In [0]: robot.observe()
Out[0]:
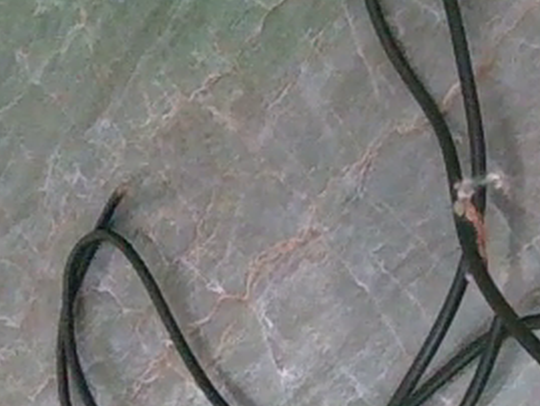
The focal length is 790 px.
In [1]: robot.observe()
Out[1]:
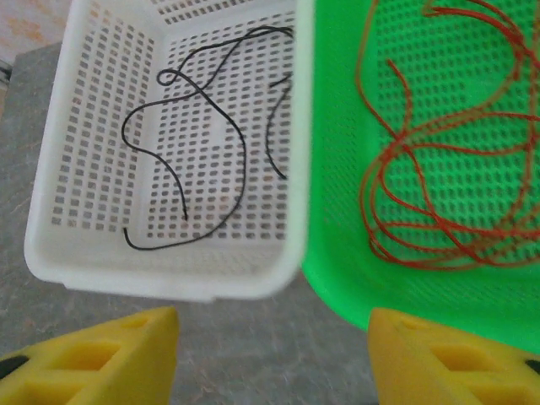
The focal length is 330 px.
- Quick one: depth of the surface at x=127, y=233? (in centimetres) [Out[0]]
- approximately 24.9cm
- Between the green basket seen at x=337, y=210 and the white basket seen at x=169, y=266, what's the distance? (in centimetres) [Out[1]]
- approximately 14.1cm
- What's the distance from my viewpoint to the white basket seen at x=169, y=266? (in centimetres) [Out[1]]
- approximately 26.6cm
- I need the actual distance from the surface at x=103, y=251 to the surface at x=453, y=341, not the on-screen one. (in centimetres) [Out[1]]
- approximately 33.7cm
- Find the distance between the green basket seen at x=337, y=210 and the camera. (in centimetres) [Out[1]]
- approximately 24.2cm
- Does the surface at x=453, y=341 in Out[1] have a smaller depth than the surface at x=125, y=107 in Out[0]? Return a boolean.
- true
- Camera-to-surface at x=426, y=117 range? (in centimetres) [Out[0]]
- approximately 18.2cm
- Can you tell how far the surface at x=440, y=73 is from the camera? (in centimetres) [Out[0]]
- approximately 18.0cm
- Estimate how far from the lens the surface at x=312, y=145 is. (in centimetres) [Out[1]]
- approximately 22.0cm
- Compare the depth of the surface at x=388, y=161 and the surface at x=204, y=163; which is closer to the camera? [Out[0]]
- the surface at x=388, y=161
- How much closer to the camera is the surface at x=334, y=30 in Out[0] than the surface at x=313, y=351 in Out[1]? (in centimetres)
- 8.4cm
